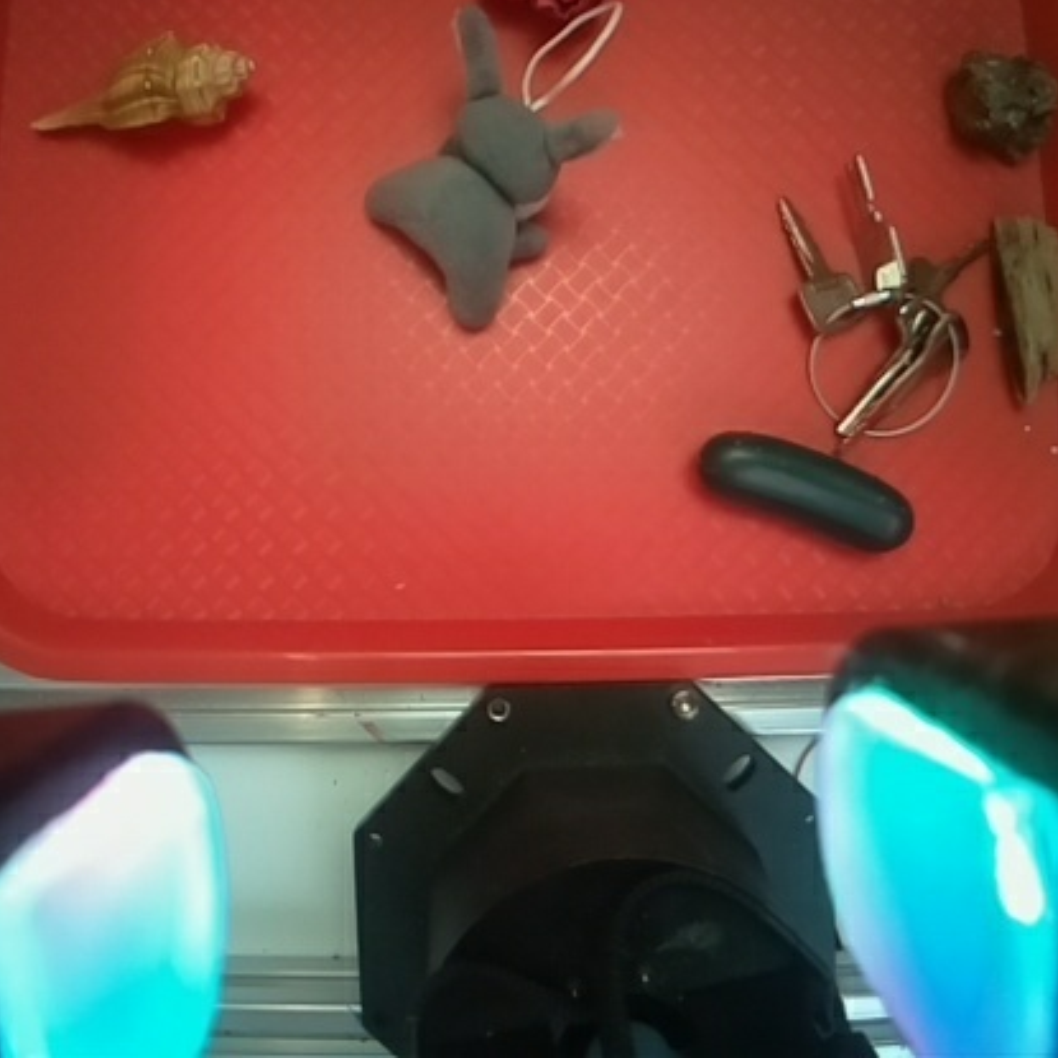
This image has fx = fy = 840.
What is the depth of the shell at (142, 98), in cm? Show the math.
Physical span ~ 2.6 cm
Opposite edges: (139, 49), (145, 125)
Span in the image = sqrt((145 - 139)**2 + (125 - 49)**2) = 76 px
Depth = focal length * physical span / span in the image = 840 * 2.6 / 76 = 28.7 cm
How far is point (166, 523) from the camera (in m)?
0.28
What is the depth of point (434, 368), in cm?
28.7
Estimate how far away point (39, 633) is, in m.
0.27
